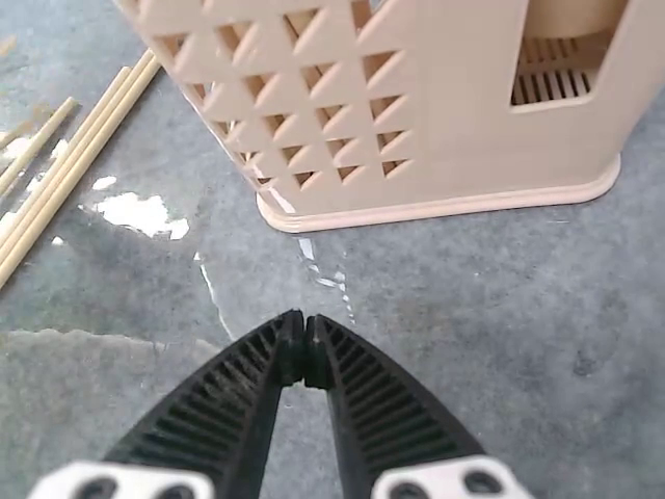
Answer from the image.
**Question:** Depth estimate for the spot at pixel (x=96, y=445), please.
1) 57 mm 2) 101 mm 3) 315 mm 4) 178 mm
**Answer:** 4)

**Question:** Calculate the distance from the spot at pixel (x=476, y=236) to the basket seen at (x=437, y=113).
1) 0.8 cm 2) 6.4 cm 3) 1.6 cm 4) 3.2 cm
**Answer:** 2)

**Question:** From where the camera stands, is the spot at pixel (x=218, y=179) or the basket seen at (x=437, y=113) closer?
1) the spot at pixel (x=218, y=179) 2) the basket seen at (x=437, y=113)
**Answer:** 2)

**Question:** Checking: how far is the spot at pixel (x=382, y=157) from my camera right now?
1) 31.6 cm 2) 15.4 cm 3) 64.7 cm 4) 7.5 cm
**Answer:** 2)

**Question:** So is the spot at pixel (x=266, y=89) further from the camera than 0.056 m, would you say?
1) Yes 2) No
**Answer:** 1)

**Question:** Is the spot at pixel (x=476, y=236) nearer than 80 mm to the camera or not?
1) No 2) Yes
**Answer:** 1)

